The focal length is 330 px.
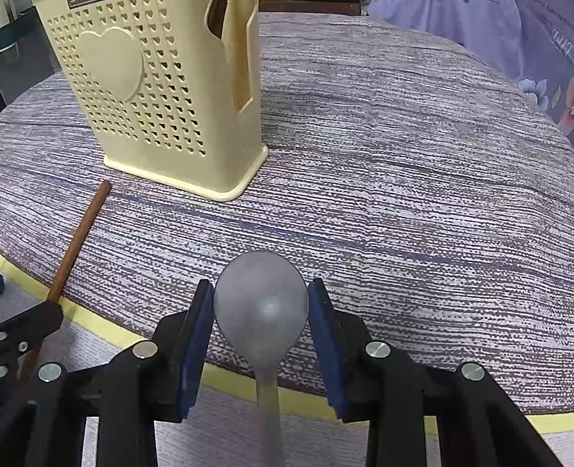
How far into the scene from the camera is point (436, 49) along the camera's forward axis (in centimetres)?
35.2

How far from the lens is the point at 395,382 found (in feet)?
0.223

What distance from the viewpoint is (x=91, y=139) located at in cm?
26.5

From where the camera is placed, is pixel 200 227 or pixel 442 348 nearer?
pixel 442 348

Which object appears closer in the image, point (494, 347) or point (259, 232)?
point (494, 347)

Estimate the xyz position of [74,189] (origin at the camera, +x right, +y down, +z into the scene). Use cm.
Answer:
(-17.3, -3.3, 22.3)

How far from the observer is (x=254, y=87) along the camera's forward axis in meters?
0.185

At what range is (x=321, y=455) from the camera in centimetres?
11.6

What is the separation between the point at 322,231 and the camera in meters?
0.192

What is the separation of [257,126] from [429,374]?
0.182 metres

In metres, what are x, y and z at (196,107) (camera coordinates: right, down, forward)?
(-0.046, -0.065, 0.155)

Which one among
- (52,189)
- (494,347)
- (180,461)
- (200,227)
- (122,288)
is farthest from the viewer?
(52,189)

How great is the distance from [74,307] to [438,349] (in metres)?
0.201

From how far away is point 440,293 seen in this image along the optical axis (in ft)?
0.530

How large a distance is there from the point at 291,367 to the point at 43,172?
275mm

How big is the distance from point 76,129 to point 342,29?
388 mm

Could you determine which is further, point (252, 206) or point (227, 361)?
point (252, 206)

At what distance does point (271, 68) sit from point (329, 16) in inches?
9.29

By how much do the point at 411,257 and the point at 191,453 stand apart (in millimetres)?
152

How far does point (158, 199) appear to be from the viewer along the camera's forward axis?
0.213 meters

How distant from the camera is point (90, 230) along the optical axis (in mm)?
196

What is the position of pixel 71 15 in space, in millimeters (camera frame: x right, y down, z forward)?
(-121, -122, 124)

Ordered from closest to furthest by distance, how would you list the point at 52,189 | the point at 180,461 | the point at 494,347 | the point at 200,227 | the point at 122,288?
the point at 180,461, the point at 494,347, the point at 122,288, the point at 200,227, the point at 52,189
